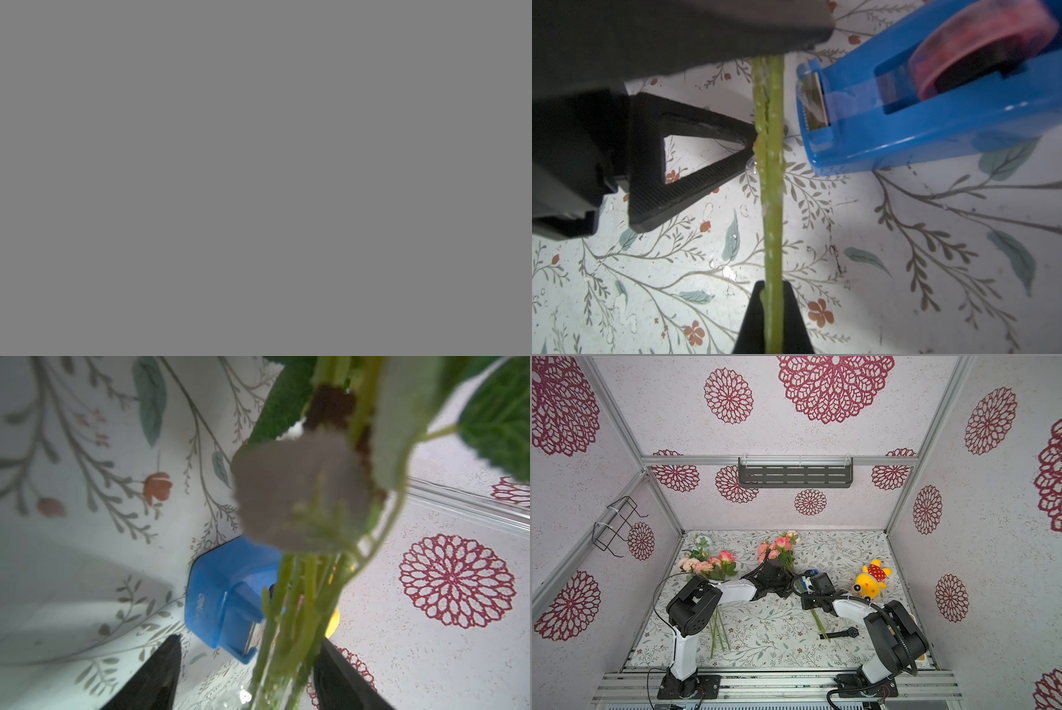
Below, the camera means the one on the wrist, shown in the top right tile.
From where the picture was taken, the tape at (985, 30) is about 0.07 m away.
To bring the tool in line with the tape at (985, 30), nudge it right.
